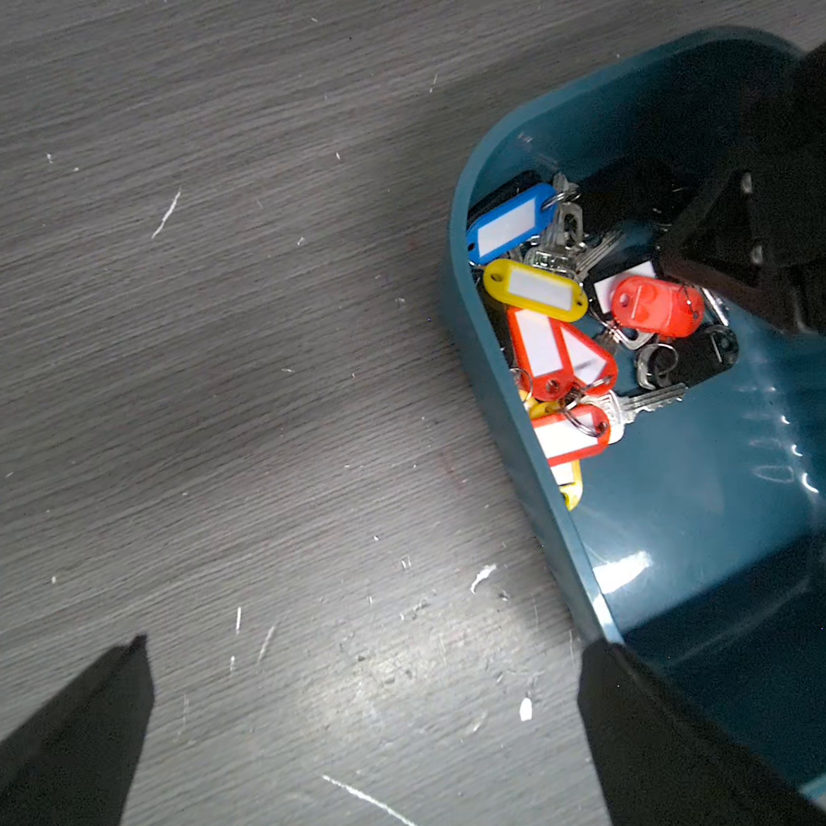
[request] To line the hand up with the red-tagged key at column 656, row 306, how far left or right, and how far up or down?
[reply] 14.0 centimetres right / 2.9 centimetres up
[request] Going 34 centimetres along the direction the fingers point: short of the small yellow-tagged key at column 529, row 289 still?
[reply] No
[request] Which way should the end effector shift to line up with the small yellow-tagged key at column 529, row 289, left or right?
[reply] Right
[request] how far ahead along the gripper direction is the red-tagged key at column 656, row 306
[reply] 15.3 centimetres
